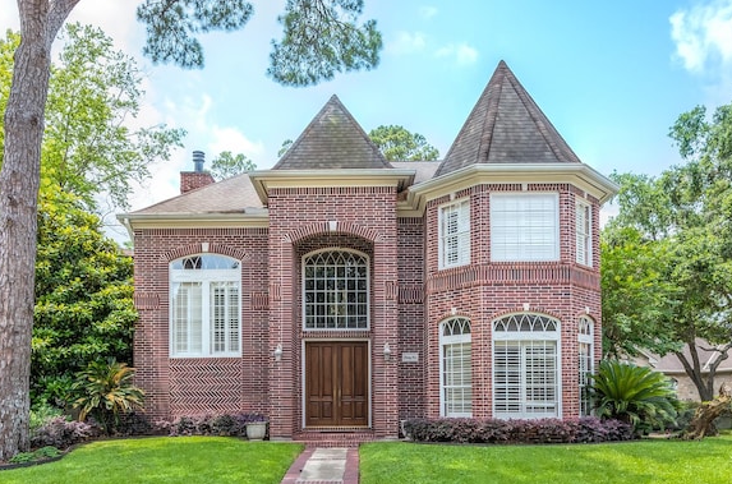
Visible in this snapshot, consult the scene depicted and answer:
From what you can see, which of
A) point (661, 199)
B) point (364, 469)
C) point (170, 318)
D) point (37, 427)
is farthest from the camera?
point (661, 199)

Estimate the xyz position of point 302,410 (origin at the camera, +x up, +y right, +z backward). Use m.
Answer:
(-3.57, -1.35, -14.14)

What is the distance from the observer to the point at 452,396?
42.5ft

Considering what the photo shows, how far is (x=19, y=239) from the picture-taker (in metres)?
10.7

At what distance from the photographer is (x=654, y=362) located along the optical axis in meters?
32.8

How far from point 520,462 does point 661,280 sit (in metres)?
13.3

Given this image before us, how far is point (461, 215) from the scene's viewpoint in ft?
43.1

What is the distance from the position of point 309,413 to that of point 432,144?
22510 millimetres

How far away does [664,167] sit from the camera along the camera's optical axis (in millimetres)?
26248

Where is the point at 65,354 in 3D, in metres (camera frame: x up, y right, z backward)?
(-2.43, -6.49, -14.33)

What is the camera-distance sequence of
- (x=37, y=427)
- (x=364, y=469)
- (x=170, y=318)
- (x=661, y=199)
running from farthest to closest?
(x=661, y=199) → (x=170, y=318) → (x=37, y=427) → (x=364, y=469)

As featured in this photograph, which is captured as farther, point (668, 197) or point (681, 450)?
point (668, 197)

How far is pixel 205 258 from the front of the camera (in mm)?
15038

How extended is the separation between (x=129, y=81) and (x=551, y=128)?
17251 mm

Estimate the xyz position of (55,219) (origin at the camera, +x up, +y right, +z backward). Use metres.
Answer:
(0.54, -7.28, -15.59)

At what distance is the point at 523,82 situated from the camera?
48.6 feet

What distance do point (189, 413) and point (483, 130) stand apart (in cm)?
861

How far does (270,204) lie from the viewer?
44.4ft

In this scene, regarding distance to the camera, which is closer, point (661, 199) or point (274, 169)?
point (274, 169)

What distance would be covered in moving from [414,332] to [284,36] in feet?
22.8

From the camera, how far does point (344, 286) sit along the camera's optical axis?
14.7m

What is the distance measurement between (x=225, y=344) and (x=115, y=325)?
2434mm

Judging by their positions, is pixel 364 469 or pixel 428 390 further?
pixel 428 390
